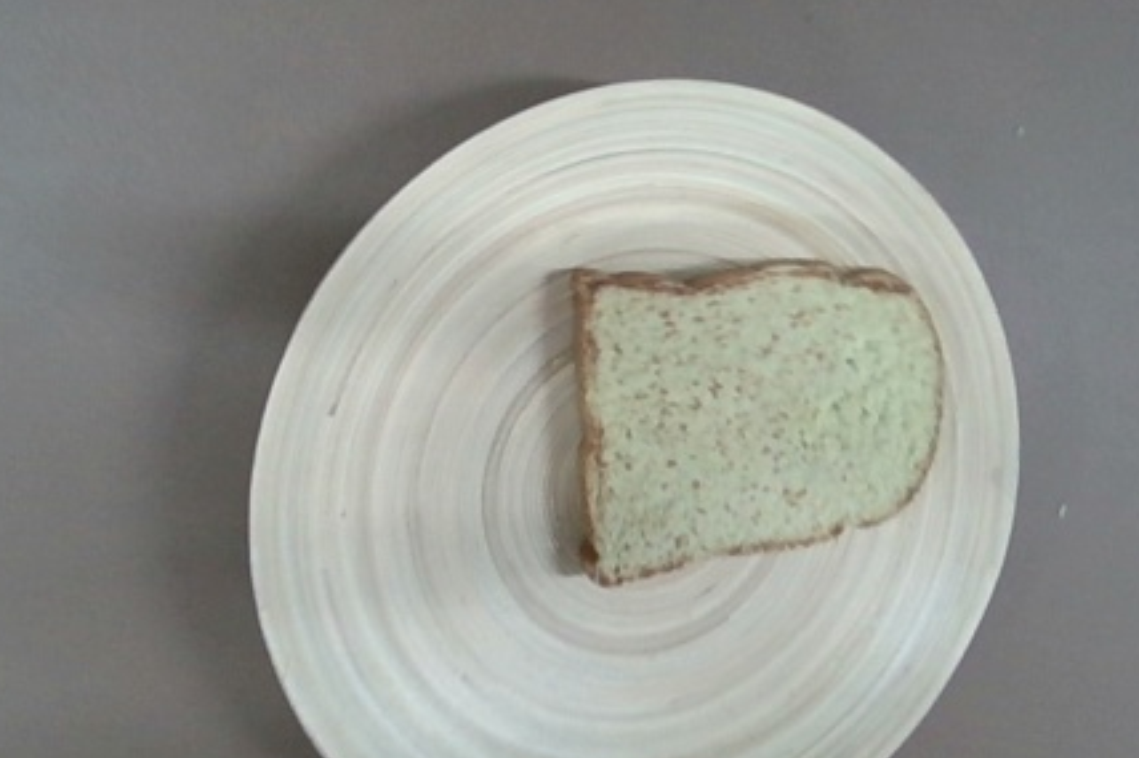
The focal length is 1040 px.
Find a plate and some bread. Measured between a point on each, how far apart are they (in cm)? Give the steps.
Plate: at (568, 730), depth ≈ 41.7 cm
Bread: at (762, 402), depth ≈ 39.0 cm
Offset across the image ≈ 15.0 cm
Depth offset = 41.7 − 39.0 = 2.7 cm
Distance = √(offset across the image² + depth offset²) = √(15.0² + 2.7²) = 15.2 cm
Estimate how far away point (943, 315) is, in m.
0.406
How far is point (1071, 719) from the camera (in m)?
0.530
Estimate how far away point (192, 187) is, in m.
0.343
